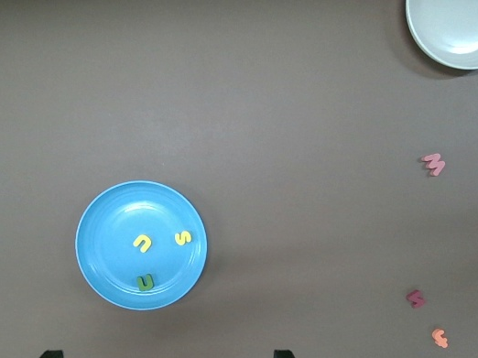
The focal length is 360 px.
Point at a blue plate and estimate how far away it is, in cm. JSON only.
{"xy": [137, 274], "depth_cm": 55.3}
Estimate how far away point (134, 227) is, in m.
0.549
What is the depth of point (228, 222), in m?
0.556
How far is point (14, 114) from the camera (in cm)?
53.5
